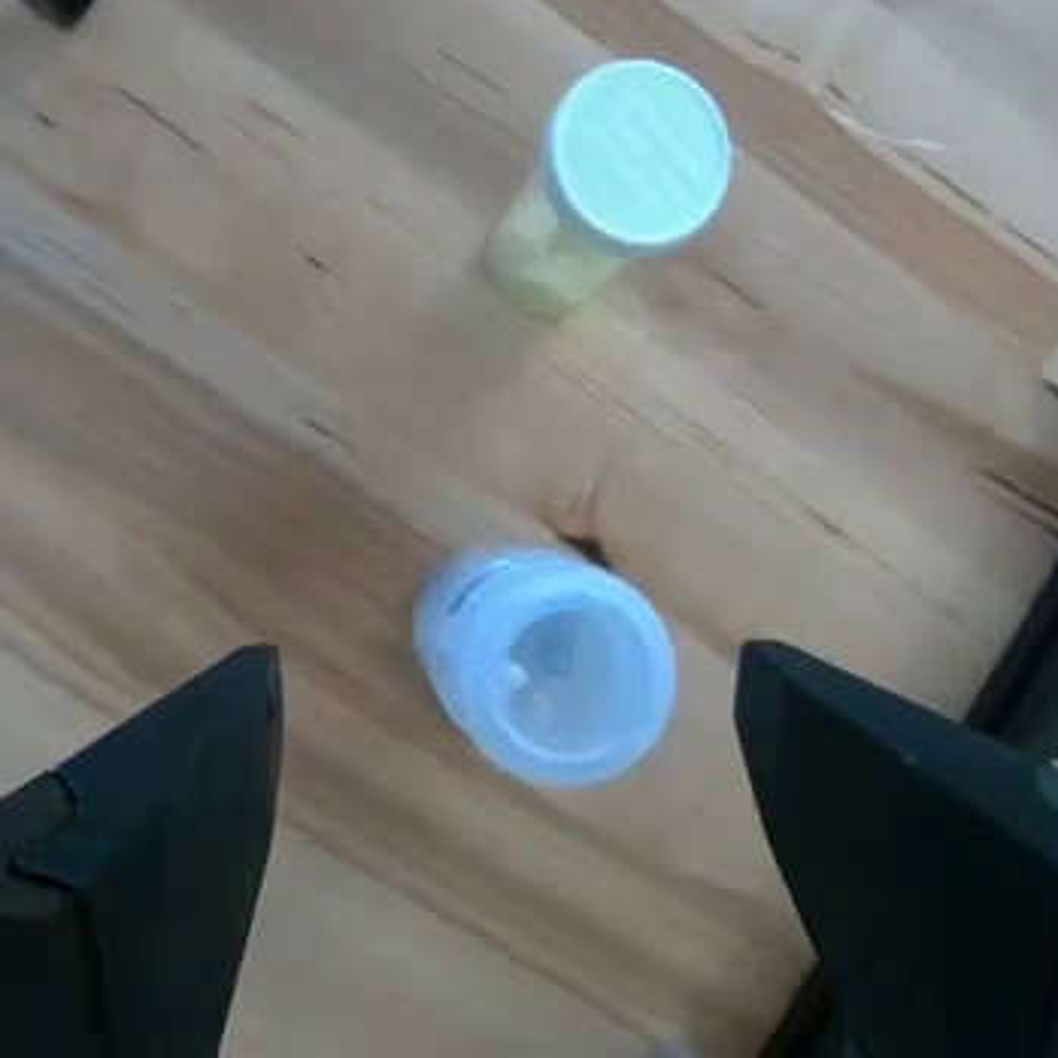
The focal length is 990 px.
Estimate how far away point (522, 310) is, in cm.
20.3
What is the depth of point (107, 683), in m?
0.193
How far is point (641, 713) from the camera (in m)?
0.140
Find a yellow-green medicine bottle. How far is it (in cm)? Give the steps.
Position in the image: (626, 192)
Edges: (541, 158), (689, 235)
Apparent size = √((689 - 541)² + (235 - 158)²) = 167 px
Physical size ≈ 2.4 cm
Depth = focal length × physical size / apparent size = 990 × 2.4 / 167 = 14.2 cm
